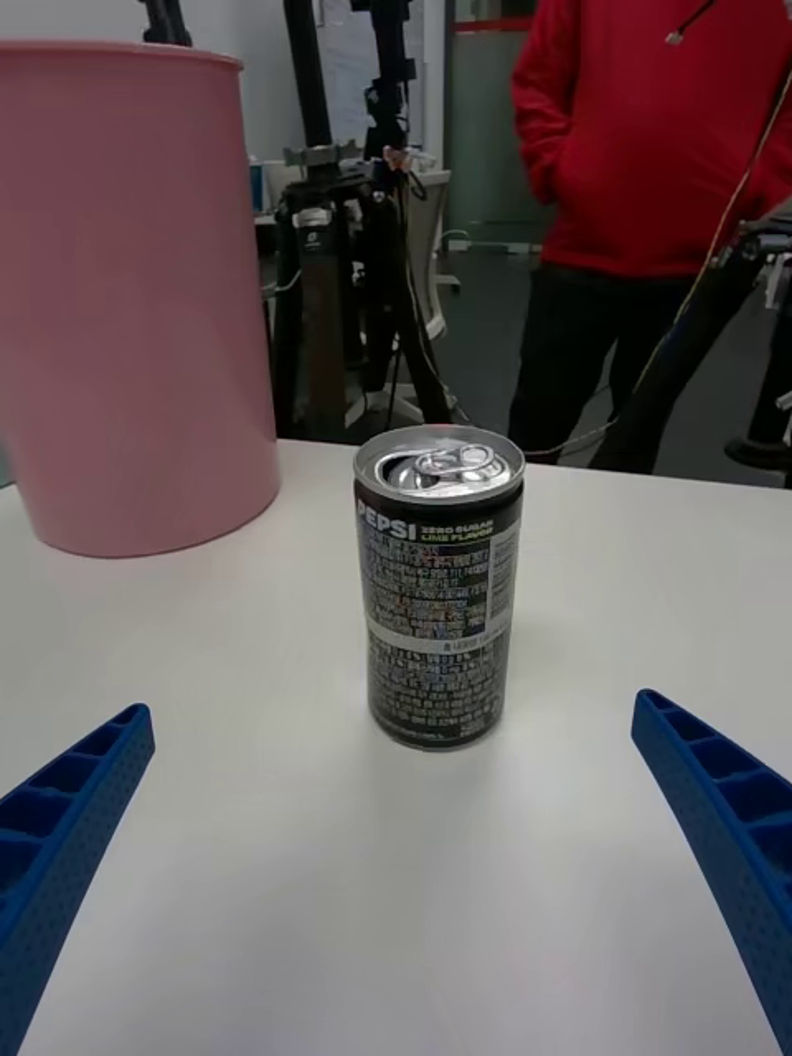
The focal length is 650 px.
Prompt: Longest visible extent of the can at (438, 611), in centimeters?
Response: 11.3

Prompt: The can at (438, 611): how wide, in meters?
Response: 0.048

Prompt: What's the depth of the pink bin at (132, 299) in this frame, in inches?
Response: 11.0

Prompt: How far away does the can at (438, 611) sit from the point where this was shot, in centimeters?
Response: 19.5

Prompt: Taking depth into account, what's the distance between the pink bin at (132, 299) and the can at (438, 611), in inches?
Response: 7.7

